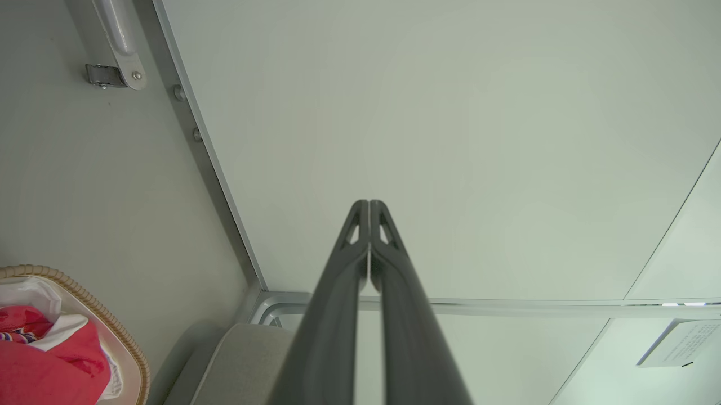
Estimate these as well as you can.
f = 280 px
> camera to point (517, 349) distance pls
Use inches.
36.4 in
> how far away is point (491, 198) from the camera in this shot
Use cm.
63.0 cm
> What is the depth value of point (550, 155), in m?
0.556 m
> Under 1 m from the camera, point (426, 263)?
Yes
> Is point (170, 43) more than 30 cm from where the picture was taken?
Yes
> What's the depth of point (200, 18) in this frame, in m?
0.498 m
